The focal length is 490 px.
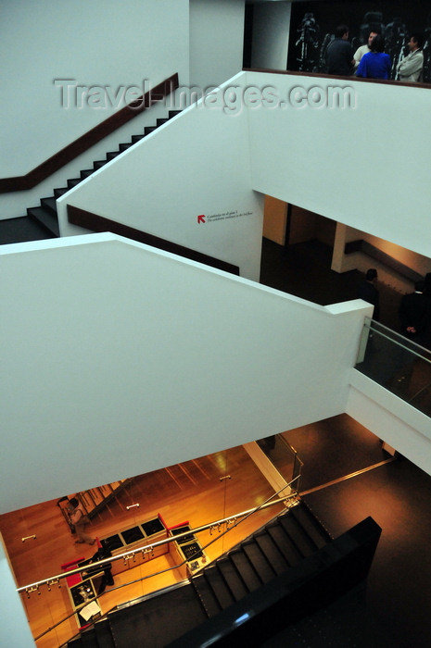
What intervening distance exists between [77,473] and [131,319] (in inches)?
69.0

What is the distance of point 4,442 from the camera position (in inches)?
175

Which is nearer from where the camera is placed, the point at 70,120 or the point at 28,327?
the point at 28,327

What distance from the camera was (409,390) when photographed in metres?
5.72

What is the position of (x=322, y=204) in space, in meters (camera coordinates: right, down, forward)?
(1.50, -1.68, 6.94)

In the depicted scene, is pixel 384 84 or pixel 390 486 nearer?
pixel 384 84

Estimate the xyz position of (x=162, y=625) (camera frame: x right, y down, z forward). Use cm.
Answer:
(-76, 435, 713)

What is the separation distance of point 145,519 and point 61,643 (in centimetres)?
280

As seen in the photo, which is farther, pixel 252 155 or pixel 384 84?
pixel 252 155

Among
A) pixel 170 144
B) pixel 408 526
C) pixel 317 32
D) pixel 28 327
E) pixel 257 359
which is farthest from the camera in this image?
pixel 317 32

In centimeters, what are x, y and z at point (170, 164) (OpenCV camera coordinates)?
(-66, -231, 714)

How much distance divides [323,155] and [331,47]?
1.46 metres

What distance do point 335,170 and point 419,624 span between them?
6.23 meters

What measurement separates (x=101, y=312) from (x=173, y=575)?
6572 millimetres

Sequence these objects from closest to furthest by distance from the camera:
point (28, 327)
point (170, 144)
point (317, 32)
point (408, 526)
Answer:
point (28, 327)
point (170, 144)
point (408, 526)
point (317, 32)

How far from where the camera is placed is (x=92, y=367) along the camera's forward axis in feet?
14.9

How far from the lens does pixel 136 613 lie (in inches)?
287

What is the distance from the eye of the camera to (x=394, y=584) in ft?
23.8

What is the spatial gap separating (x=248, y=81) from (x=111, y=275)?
473 cm

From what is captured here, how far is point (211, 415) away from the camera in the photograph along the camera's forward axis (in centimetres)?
550

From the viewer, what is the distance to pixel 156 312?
4559 millimetres

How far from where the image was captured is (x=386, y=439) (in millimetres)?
6215

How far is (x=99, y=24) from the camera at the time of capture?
7.46 m
